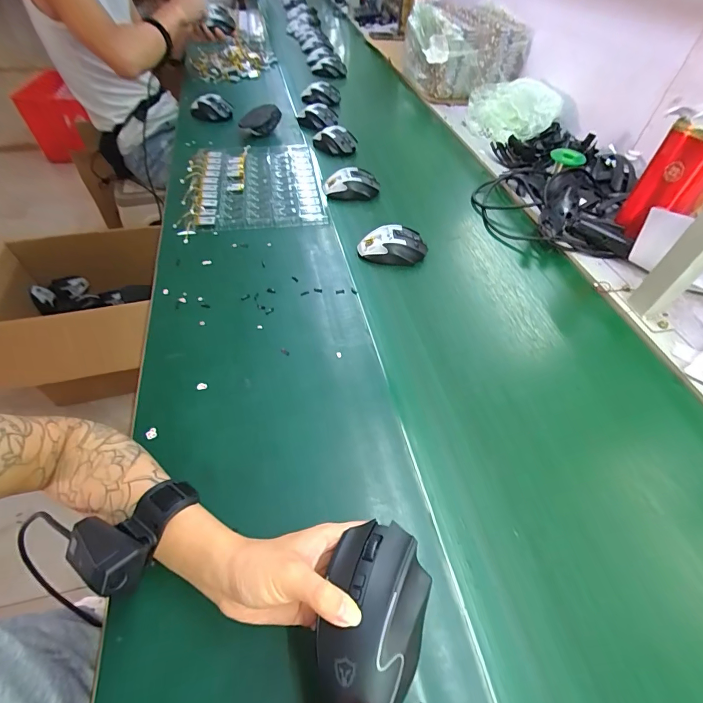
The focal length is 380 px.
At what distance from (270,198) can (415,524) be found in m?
0.614

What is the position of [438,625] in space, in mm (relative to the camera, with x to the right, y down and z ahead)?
(74, 234, 319)

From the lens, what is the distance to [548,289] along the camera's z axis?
692 millimetres

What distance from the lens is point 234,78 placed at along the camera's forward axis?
1.129 m

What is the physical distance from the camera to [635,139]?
0.831 meters

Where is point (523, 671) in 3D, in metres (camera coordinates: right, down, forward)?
(0.144, 0.268, 0.314)

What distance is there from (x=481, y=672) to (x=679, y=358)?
0.486 meters

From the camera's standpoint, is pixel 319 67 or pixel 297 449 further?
pixel 319 67

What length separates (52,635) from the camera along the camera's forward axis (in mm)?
366

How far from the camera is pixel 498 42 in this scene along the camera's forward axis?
3.431 ft

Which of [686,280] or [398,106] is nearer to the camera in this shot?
[686,280]

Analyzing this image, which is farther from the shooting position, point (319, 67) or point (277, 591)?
point (319, 67)

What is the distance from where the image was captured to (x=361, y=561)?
0.879 ft

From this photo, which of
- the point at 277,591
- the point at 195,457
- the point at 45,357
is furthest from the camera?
the point at 45,357

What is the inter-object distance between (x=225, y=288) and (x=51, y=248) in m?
1.026

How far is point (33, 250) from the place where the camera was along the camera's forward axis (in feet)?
3.900

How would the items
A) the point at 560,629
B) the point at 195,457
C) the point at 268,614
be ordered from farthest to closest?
the point at 195,457, the point at 560,629, the point at 268,614

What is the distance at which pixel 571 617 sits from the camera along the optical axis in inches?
13.26

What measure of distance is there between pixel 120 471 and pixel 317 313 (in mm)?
308

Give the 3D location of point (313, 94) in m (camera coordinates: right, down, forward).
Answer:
(-0.109, -0.728, 1.062)

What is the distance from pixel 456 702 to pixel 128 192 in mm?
1476

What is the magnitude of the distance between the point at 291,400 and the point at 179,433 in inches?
5.06

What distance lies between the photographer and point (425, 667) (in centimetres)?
30.2
